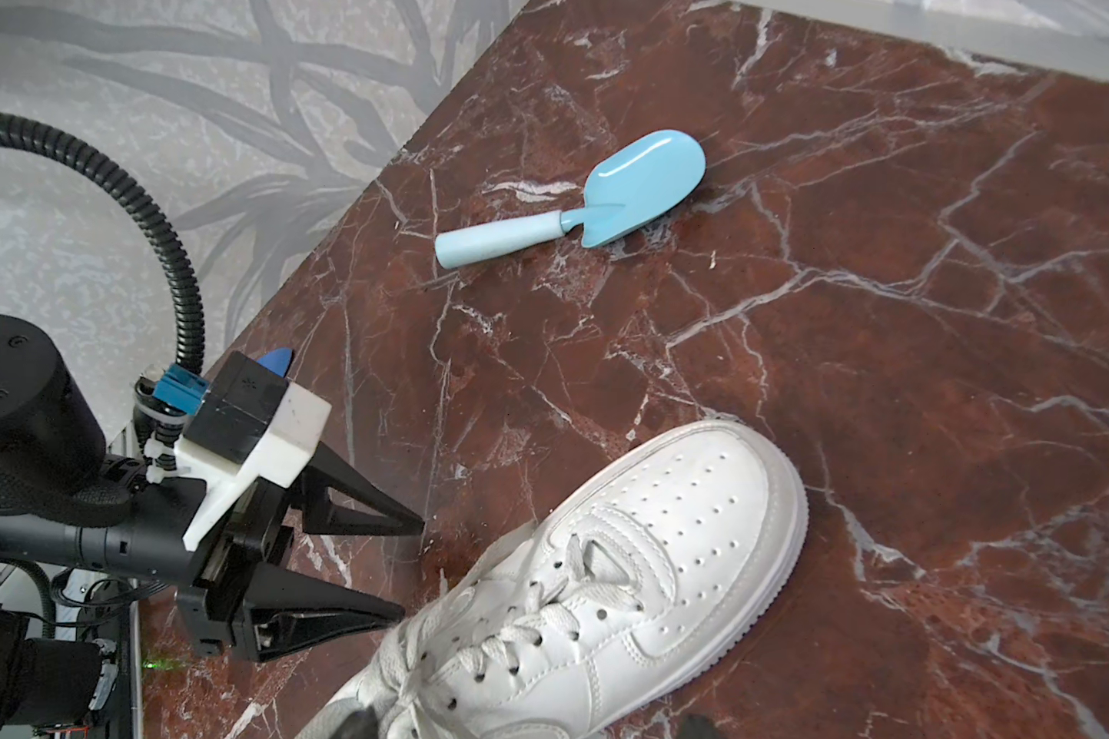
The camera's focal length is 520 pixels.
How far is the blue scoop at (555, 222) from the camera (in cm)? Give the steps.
Actual size ≈ 17.8 cm
Endpoints: (471, 263), (702, 153)
Size in pixels = √((702 − 471)² + (263 − 153)²) = 256 px
Distance = focal length × actual size ÷ size in pixels = 520 × 17.8 ÷ 256 = 36.2 cm
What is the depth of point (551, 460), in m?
0.321
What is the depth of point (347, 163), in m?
0.611
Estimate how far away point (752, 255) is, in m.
0.301
